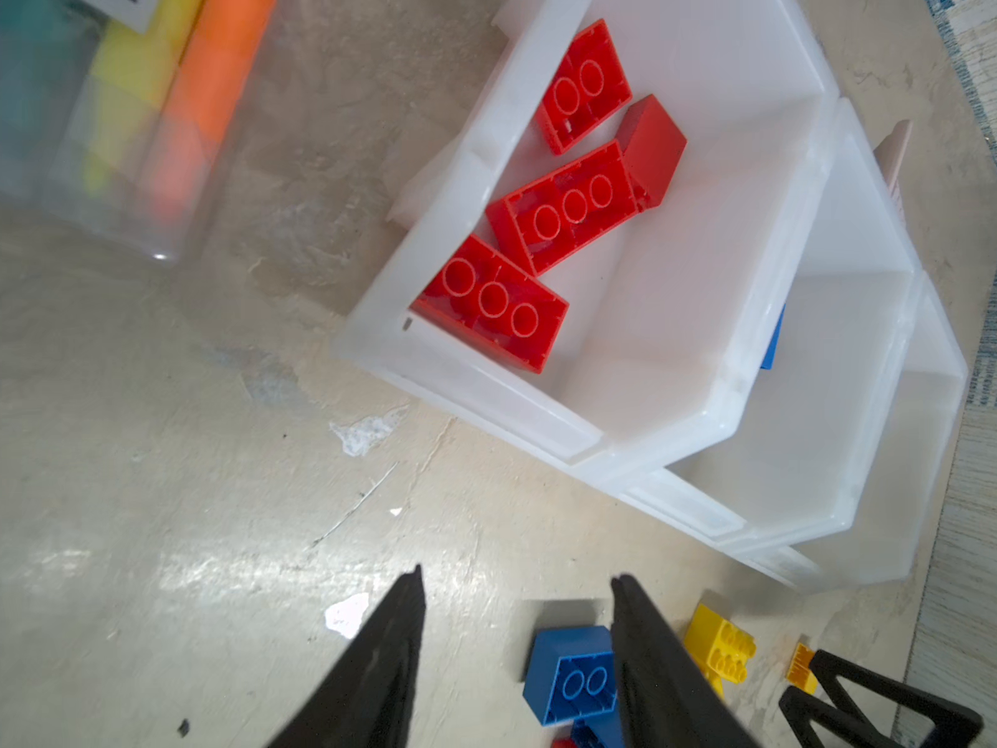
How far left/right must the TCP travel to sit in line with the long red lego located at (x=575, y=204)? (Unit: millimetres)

Right by 28mm

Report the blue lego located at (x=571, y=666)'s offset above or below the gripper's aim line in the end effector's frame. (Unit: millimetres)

Down by 135mm

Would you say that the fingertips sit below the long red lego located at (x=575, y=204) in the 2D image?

Yes

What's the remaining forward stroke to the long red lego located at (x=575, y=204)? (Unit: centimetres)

12.8cm

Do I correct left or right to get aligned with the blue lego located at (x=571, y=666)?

Right

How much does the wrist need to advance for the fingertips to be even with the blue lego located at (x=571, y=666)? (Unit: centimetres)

6.2cm

